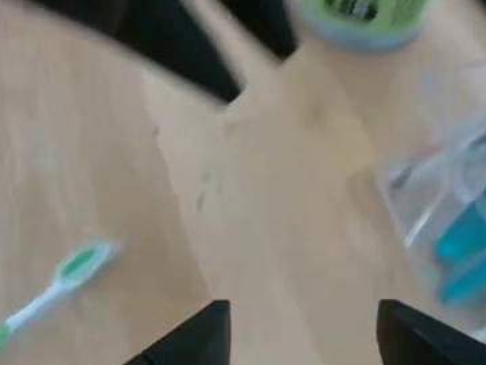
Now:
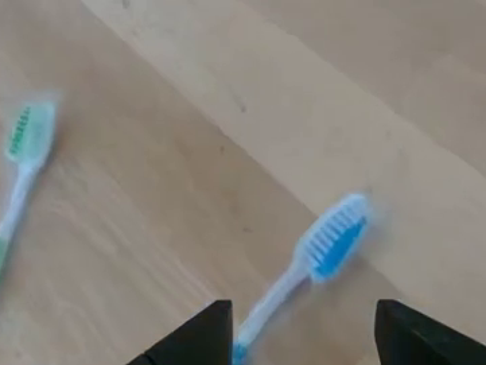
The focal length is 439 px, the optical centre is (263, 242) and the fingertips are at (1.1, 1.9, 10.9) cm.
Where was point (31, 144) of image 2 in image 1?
[80, 273]
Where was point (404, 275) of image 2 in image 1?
out of view
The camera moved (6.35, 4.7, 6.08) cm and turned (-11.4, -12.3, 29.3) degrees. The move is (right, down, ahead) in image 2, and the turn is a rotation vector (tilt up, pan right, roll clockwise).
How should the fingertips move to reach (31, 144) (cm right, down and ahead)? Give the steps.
Match in image 1: (80, 273)
Lens distortion: small
Without the rotation = (80, 273) rotated by (11.4, 12.3, -29.3) degrees = (195, 247)
Disparity in x = 195 - 31 = 164 px
Pixels from centre = 195 - 263 = -68 px
Depth = (focal length * move right - pixels from centre * move ahead) / disparity = (439 * 6.35 - (-68) * 6.08) / 164 = (2787.65 - (-413.44)) / 164 = 3201.09 / 164 = 19.5 cm
Right of the camera = (x - centre x) * depth / focal length = (31 - 263) * 19.5 / 439 = -10.3 cm
Down from the camera = (y - centre y) * depth / focal length = (144 - 242) * 19.5 / 439 = -4.4 cm
From the fingertips = (right, down, depth) - fingertips = (-10.3, -4.4, 19.5) - (1.1, 1.9, 10.9) = (-11.4, -6.3, 8.6) cm
If I closed now, would that point be between the fingertips? no
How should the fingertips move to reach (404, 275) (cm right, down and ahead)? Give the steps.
Match in image 1: out of view, so can't triangulate
Depth by eye ~ 14.4 cm
Right of the camera = (x - centre x) * depth / focal length = (404 - 263) * 14.4 / 439 = 4.6 cm
Down from the camera = (y - centre y) * depth / focal length = (275 - 242) * 14.4 / 439 = 1.1 cm
From the fingertips = (right, down, depth) - fingertips = (4.6, 1.1, 14.4) - (1.1, 1.9, 10.9) = (3.5, -0.8, 3.5) cm
If I closed now, would that point be between the fingertips? no
